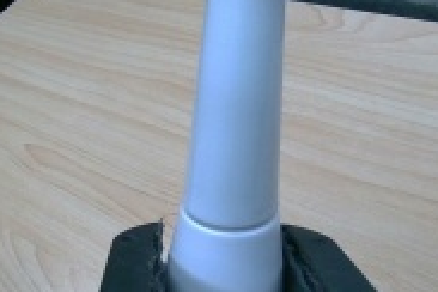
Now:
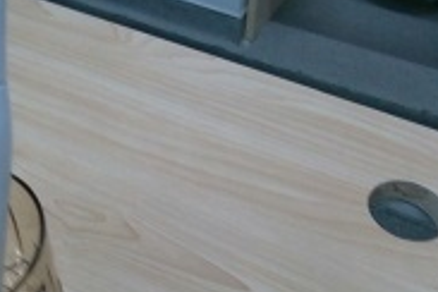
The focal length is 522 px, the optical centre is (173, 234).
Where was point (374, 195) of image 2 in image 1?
out of view
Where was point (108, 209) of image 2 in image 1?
hidden
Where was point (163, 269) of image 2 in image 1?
out of view
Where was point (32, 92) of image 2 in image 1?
hidden
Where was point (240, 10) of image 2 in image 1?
out of view
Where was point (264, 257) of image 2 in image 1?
out of view
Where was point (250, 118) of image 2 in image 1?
out of view
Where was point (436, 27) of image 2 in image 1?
out of view
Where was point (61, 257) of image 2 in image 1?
out of view
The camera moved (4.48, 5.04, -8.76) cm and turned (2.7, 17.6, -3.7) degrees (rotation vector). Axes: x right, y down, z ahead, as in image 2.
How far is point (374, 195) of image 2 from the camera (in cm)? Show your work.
In image 1: out of view, so can't triangulate
Depth by eye ≈ 33.4 cm
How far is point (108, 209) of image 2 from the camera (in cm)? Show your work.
In image 1: hidden, so can't triangulate
Depth by eye ≈ 32.4 cm
